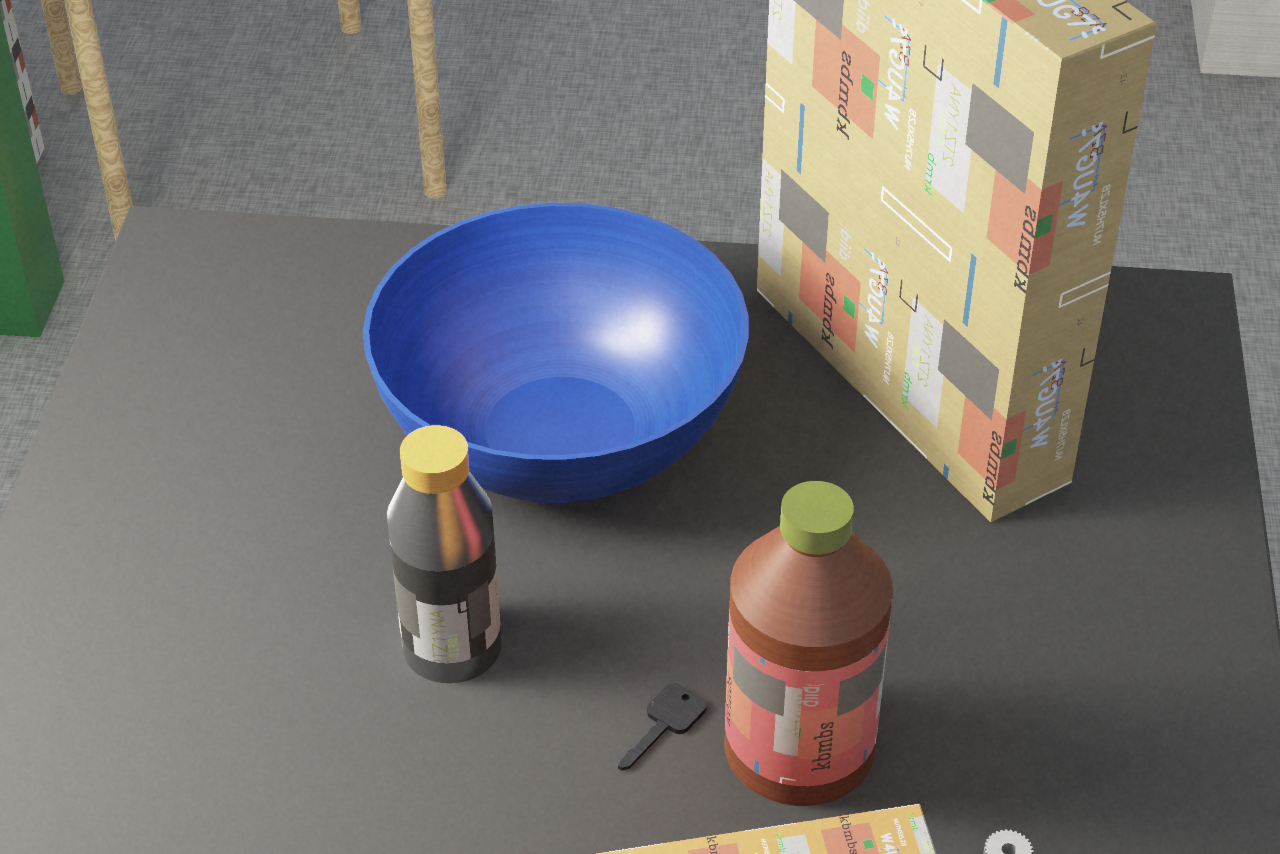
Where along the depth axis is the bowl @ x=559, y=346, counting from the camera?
Roughly 123.6 cm
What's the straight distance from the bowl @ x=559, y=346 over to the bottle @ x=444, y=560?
Roughly 24.3 cm
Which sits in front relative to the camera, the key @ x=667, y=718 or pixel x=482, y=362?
The key @ x=667, y=718
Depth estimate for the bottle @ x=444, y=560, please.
Roughly 102.0 cm
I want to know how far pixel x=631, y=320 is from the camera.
Roughly 122.8 cm
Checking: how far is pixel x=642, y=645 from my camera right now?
Roughly 109.7 cm
